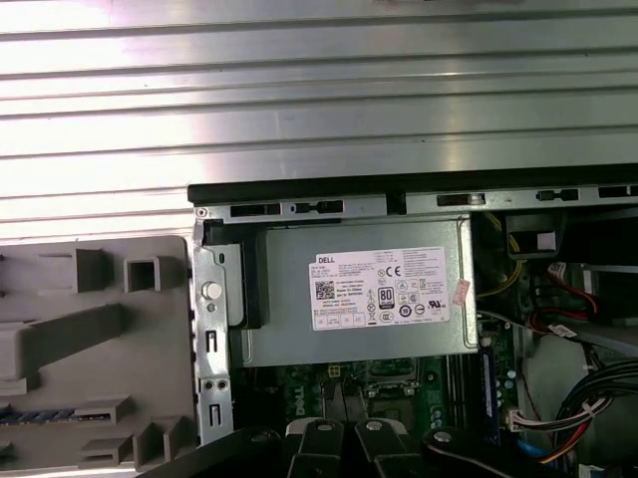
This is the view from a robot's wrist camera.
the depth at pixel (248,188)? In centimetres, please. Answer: 21 cm.
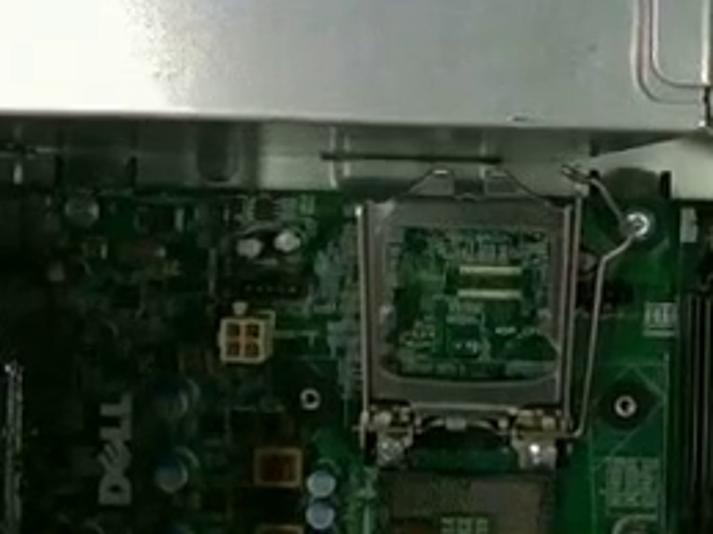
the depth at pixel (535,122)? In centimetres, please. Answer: 12 cm.
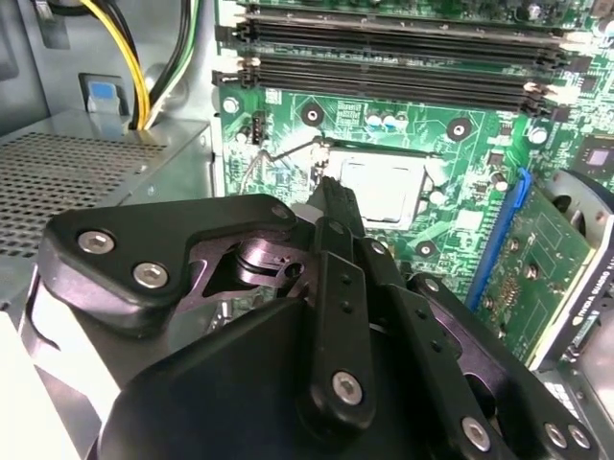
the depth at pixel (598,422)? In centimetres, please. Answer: 24 cm.
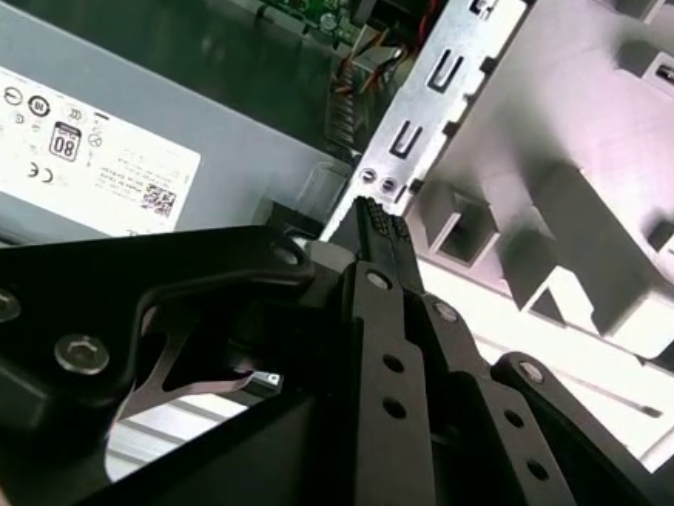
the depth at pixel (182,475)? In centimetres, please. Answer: 7 cm.
